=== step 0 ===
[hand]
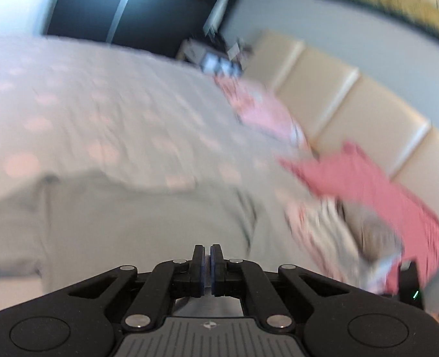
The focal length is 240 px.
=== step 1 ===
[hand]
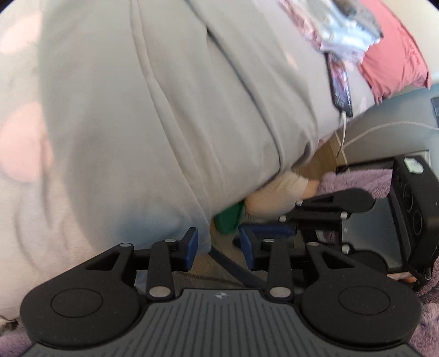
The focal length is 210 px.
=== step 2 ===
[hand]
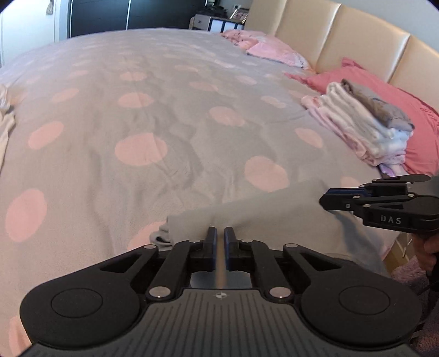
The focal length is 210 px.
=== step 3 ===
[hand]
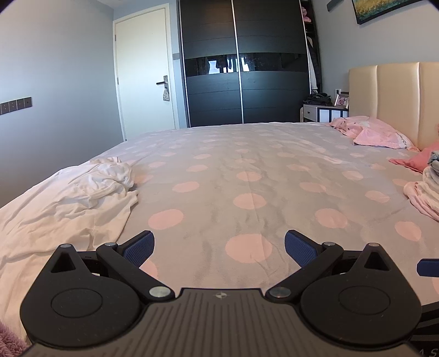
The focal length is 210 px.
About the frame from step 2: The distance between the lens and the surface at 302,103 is 0.522 meters.
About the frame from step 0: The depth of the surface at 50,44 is 0.879 meters.
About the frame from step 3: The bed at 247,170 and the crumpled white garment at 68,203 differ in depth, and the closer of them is the crumpled white garment.
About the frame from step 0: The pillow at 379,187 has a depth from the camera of 0.777 meters.
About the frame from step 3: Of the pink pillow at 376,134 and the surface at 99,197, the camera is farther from the pink pillow at 376,134.
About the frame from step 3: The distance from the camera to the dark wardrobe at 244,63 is 2.264 meters.
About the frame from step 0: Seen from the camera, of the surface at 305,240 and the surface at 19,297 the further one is the surface at 305,240.
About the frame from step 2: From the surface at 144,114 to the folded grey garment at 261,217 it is 0.261 meters.
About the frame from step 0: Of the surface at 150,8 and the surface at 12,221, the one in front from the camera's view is the surface at 12,221.
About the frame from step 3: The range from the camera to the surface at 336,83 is 1.867 meters.
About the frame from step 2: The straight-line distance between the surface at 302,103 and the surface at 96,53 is 0.774 meters.
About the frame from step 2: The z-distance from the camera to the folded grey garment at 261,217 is 0.185 meters.
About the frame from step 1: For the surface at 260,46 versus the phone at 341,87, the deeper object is the phone at 341,87.
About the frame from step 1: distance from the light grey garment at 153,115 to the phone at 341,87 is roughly 0.383 meters
